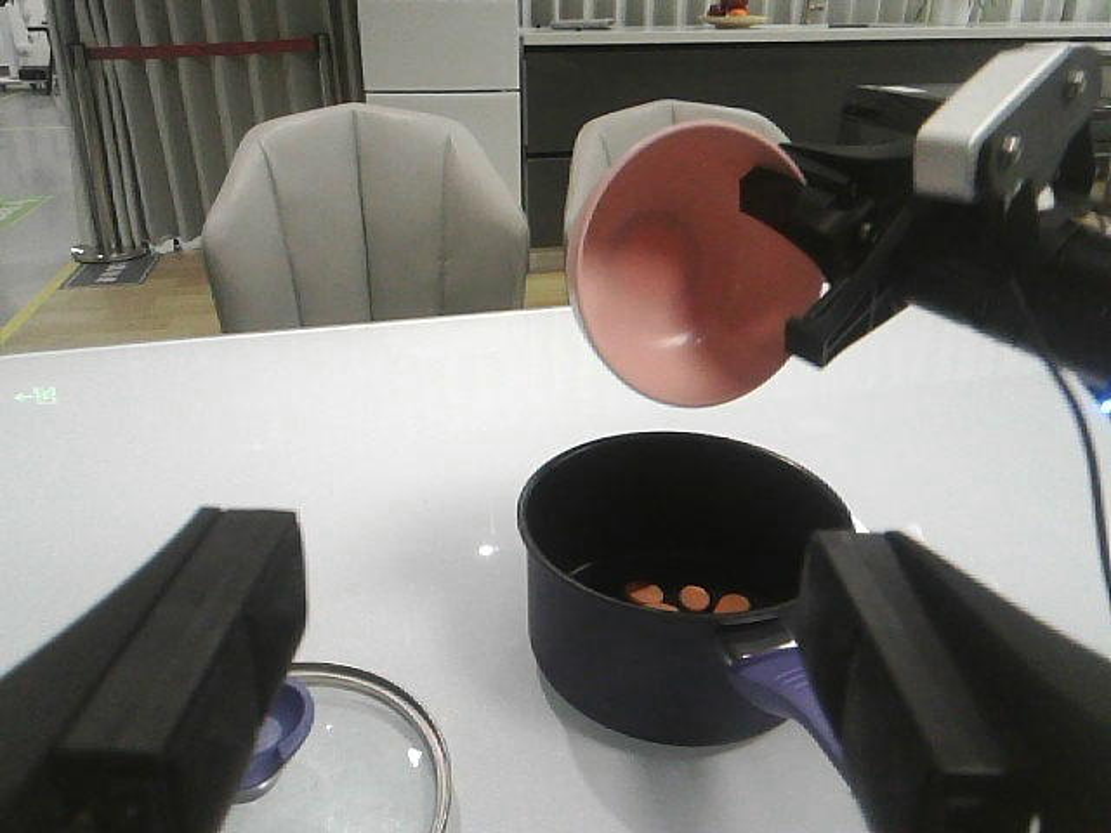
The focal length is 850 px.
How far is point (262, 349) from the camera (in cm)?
86.7
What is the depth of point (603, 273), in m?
0.41
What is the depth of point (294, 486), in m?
0.63
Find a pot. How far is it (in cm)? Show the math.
Location: (665, 511)
Edges: (673, 743), (689, 435)
Span in pixels = √((689 − 673)² + (743 − 435)²) = 308 px
Actual span ≈ 17.3 cm
Depth = focal length × actual span ÷ span in pixels = 850 × 17.3 ÷ 308 = 47.7 cm
